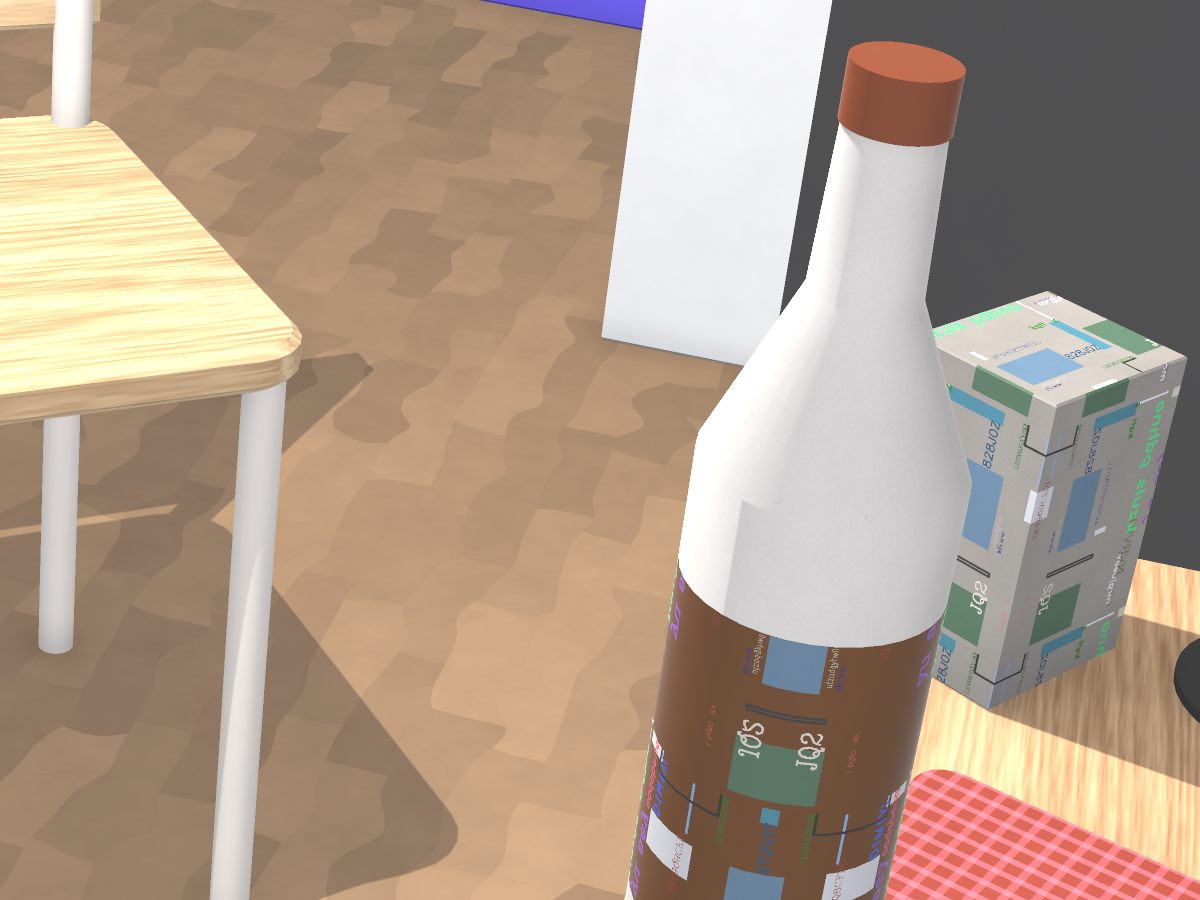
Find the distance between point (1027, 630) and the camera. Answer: 954 mm, roughly.
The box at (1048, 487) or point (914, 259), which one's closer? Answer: Point (914, 259) is nearer the lens.
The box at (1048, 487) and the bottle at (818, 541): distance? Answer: About 261 mm apart.
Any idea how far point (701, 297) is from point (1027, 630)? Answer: Looks like 1812 mm.
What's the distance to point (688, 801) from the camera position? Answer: Roughly 732 mm from the viewpoint.
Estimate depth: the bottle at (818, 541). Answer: I'd estimate 680 mm.
